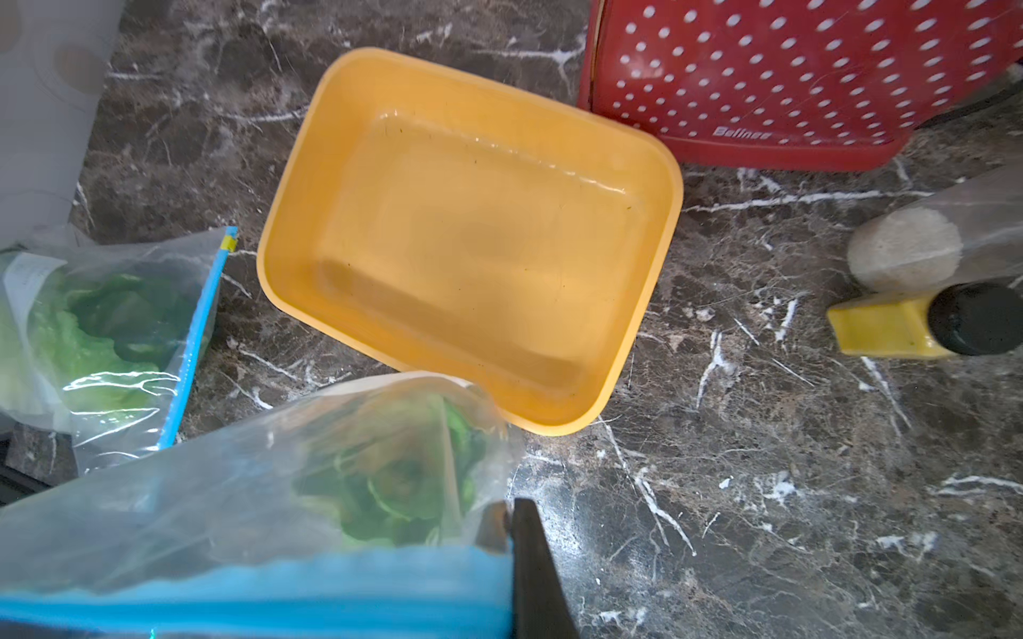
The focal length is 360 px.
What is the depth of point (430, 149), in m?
0.394
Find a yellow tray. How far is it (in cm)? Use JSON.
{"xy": [474, 214], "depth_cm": 38.1}
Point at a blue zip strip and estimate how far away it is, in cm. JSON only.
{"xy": [189, 360], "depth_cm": 33.9}
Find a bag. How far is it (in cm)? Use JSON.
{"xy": [104, 311], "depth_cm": 33.9}
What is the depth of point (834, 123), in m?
0.270
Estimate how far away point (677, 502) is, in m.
0.339
